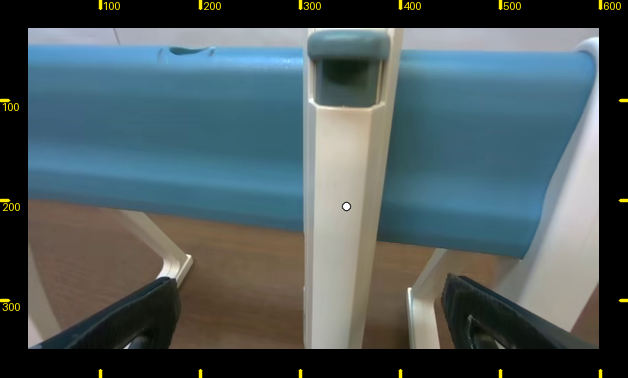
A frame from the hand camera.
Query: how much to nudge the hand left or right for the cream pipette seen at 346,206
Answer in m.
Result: 0.010m to the right
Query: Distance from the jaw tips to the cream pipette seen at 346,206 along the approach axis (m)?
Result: 0.008m
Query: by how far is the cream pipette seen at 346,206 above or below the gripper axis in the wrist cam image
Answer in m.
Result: 0.025m up
